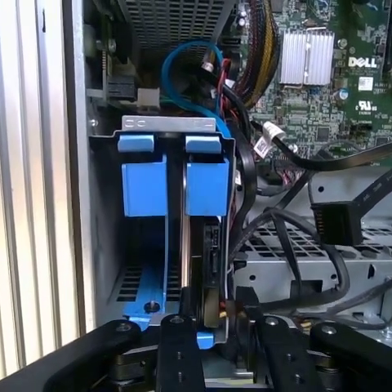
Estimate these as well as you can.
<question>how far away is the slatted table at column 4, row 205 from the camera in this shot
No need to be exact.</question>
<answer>approximately 30 centimetres</answer>
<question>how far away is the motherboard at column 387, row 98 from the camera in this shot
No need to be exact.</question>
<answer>approximately 29 centimetres</answer>
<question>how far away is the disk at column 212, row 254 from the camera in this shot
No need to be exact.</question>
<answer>approximately 17 centimetres</answer>
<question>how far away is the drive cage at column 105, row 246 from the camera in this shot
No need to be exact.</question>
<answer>approximately 19 centimetres</answer>
